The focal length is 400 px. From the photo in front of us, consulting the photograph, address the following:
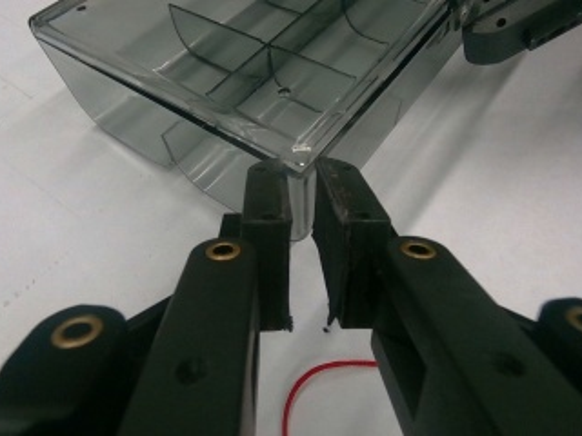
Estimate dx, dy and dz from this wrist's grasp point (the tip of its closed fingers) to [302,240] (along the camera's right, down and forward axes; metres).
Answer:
(0.003, 0.013, 0.035)

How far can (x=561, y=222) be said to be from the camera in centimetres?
15.3

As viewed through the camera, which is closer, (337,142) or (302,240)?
(337,142)

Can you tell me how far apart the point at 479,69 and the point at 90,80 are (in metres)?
0.18

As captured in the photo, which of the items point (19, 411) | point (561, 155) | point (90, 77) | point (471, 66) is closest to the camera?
point (19, 411)

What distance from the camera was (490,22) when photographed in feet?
0.48

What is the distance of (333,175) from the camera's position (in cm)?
9.6

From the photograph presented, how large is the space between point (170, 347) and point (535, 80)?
212 mm

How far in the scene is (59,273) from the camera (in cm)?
13.9

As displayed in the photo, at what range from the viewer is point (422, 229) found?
0.493 feet

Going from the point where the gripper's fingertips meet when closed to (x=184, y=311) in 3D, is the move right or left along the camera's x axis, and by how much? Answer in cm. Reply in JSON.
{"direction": "left", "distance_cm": 1.7}

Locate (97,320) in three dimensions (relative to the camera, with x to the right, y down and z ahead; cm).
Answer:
(-3.0, 1.6, 5.9)

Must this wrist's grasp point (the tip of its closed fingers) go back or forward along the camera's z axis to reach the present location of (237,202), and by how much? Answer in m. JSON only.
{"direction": "forward", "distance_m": 0.044}

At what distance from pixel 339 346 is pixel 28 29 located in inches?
9.09

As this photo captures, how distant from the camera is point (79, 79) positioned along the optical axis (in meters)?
0.14

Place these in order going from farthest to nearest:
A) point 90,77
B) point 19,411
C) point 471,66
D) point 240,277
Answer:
point 471,66, point 90,77, point 240,277, point 19,411

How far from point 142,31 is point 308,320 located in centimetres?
14.6

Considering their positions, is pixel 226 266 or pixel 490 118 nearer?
pixel 226 266

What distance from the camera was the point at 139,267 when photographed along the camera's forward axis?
0.461 ft

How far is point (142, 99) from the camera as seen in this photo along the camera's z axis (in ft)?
0.40

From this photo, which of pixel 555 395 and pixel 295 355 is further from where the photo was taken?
pixel 295 355

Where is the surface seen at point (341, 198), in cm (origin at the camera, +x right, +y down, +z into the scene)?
(1.1, -0.4, 8.8)

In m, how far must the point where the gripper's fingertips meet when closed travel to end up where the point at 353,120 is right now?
0.03

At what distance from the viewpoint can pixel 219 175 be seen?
0.15 metres

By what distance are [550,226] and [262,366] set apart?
0.391ft

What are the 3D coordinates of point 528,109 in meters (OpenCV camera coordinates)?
(0.109, -0.050, 0.183)

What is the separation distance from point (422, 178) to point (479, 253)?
37 millimetres
